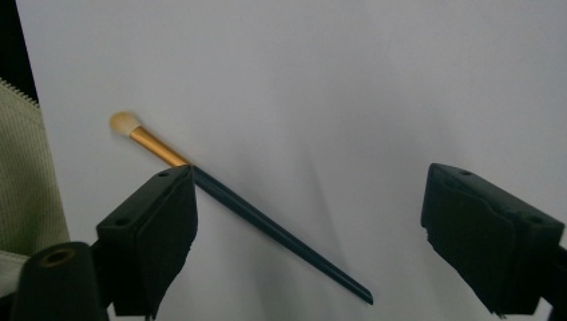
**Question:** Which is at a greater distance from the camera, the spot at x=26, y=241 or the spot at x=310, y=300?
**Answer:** The more distant is the spot at x=26, y=241.

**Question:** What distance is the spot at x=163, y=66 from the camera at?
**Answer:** About 0.156 m from the camera.

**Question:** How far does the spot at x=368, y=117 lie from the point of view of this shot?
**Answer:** 0.160 m or so.

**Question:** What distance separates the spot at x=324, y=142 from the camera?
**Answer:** Approximately 0.156 m.

